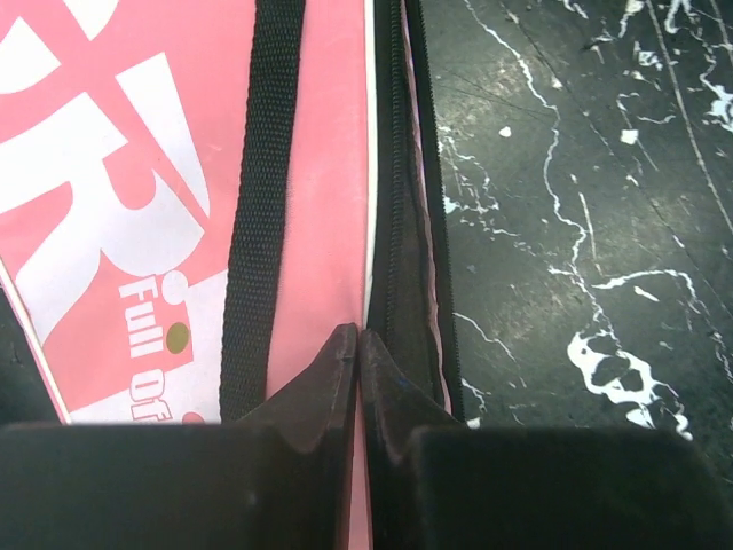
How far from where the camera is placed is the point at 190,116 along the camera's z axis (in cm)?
21.0

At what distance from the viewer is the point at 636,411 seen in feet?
0.699

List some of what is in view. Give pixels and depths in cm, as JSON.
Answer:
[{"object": "black strap", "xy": [259, 172], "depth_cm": 17.5}, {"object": "pink bag", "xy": [117, 172], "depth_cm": 21.6}]

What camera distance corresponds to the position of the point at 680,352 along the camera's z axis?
0.682 ft

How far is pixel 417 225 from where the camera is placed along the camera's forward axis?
0.208m

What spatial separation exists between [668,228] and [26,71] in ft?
0.916

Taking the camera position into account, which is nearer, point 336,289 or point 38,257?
point 336,289

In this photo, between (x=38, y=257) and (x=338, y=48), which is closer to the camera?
(x=338, y=48)

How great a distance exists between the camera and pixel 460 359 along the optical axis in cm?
21.8

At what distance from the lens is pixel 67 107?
0.214m

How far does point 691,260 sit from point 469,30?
130 mm

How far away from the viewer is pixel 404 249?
7.75 inches

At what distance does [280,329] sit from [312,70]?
3.58 inches

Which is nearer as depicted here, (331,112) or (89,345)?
(331,112)

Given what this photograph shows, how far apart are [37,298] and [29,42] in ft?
0.369

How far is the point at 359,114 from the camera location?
17.0 cm

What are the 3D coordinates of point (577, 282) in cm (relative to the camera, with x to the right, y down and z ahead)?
(8.9, 0.3, 20.8)

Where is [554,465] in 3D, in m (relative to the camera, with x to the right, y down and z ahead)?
(0.012, 0.012, 0.032)
